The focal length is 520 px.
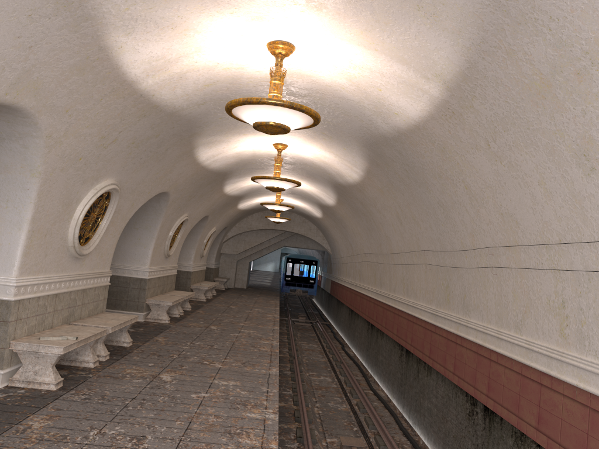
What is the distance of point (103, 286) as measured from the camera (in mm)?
8907

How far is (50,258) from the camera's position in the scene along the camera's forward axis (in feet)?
21.9

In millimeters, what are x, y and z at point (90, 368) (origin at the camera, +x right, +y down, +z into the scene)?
(-2851, 1966, 7073)

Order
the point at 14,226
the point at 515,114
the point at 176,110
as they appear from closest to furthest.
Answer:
the point at 515,114 < the point at 14,226 < the point at 176,110

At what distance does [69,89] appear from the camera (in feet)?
16.3

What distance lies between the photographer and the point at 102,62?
16.1 feet

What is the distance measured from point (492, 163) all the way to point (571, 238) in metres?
1.16

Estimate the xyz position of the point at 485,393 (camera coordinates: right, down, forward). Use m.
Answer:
(2.23, 2.04, 6.24)

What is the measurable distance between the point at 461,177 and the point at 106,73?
13.3ft

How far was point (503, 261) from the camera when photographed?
5.82m

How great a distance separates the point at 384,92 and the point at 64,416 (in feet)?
15.7

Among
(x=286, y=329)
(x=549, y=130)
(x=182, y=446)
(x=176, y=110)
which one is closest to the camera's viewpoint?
(x=549, y=130)

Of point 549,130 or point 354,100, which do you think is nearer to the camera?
point 549,130

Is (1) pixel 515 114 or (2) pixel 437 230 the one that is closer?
(1) pixel 515 114

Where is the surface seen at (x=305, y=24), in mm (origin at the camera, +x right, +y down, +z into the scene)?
(58, -1899, 4916)

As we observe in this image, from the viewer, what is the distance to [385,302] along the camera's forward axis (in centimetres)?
1230

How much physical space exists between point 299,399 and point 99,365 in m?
4.21

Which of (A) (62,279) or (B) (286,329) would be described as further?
(B) (286,329)

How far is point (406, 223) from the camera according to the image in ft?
30.9

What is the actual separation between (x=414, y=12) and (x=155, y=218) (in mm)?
8730

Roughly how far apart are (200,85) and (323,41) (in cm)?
193

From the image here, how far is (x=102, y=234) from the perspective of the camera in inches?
317

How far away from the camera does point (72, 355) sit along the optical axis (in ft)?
23.5
